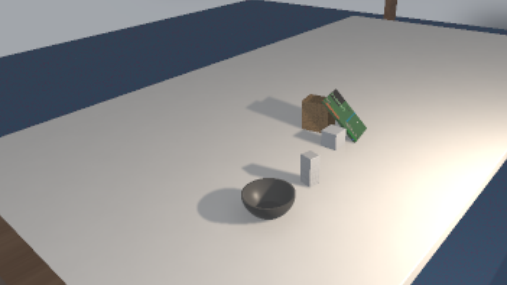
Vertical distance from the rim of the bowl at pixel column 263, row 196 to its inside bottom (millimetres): 34 millimeters
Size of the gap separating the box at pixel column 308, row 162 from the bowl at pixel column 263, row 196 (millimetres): 53 millimeters
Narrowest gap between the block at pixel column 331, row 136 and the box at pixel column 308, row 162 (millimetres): 117 millimeters
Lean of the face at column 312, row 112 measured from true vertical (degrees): 0°
